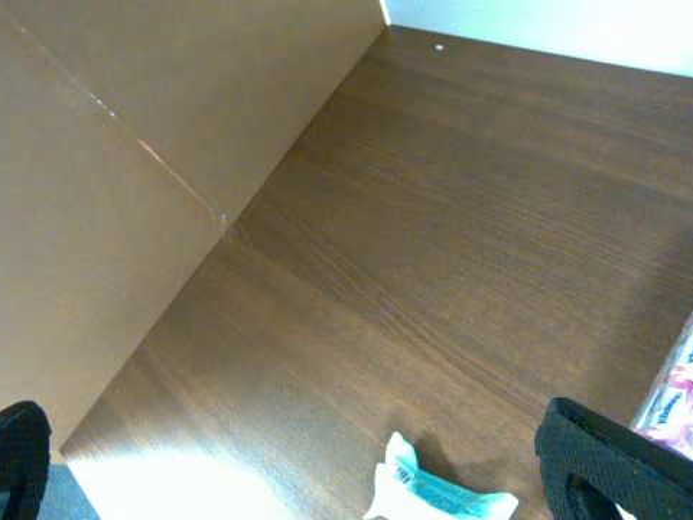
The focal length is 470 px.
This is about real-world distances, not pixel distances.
Could you work out the distance between the spot at pixel x=653, y=481 and the spot at pixel x=383, y=70? Reply in plain English.
Estimated: 28.4 inches.
Could you work out the distance between the spot at pixel x=534, y=259 and the spot at pixel x=42, y=312? Reply in plain English.
Estimated: 21.9 inches.
Could you work out the distance between the spot at pixel x=169, y=426 and the spot at pixel x=542, y=133? Reply in plain English.
Estimated: 22.9 inches.
